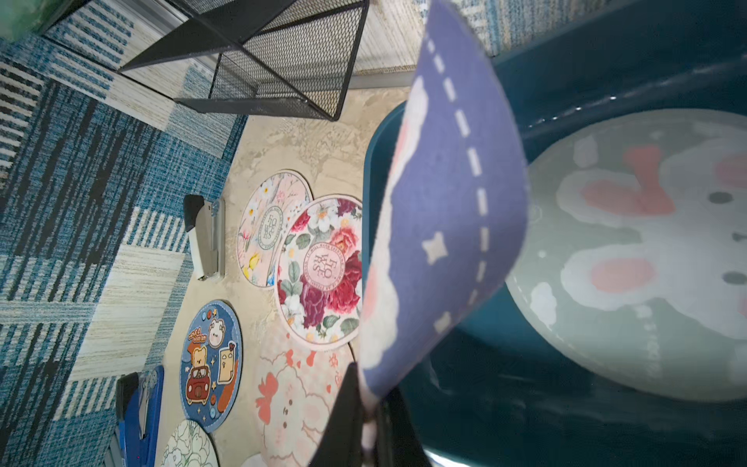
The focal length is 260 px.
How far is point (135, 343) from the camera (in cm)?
55.4
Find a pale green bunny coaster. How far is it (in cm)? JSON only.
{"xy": [646, 262], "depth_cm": 17.2}
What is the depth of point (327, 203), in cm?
35.7
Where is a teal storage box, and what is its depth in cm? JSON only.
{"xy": [606, 60], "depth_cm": 18.3}
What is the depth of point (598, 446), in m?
0.151
